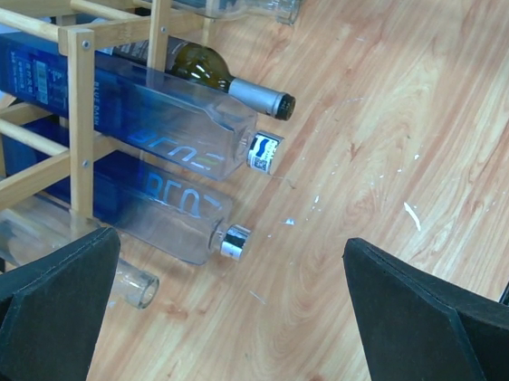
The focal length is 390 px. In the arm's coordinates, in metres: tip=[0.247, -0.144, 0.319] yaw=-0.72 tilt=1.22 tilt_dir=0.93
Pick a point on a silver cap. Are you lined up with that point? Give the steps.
Silver cap: at (234, 244)
Spot straight below the gripper: (291, 301)
Gap right in the picture ~ -0.047 m
Gap up in the picture ~ 0.047 m
Picture right, in the arm's axes = (cos(yaw), sin(yaw)) = (cos(-0.72), sin(-0.72)) = (0.752, -0.659)
Picture up, in the arm's axes = (-sin(yaw), cos(yaw)) = (0.659, 0.752)
Move = gap right * picture right + gap up * picture up = -0.047 * (0.752, -0.659) + 0.047 * (0.659, 0.752) = (-0.004, 0.066) m
Target = tip + move = (0.247, -0.144) + (-0.004, 0.066) = (0.243, -0.078) m
Length of the move = sqrt((-0.004)**2 + 0.066**2) = 0.066 m
Lined up (within 0.02 m)? 0.066 >= 0.02, so no
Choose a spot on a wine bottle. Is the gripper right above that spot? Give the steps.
Wine bottle: at (167, 115)
Spot straight below the gripper: (291, 301)
Gap right in the picture ~ -0.088 m
Gap up in the picture ~ 0.143 m
Picture right, in the arm's axes = (cos(yaw), sin(yaw)) = (cos(-0.72), sin(-0.72)) = (0.752, -0.659)
Picture up, in the arm's axes = (-sin(yaw), cos(yaw)) = (0.659, 0.752)
Move = gap right * picture right + gap up * picture up = -0.088 * (0.752, -0.659) + 0.143 * (0.659, 0.752) = (0.028, 0.166) m
Target = tip + move = (0.247, -0.144) + (0.028, 0.166) = (0.275, 0.022) m
Length of the move = sqrt(0.028**2 + 0.166**2) = 0.168 m
Lined up (within 0.02 m)? 0.168 >= 0.02, so no
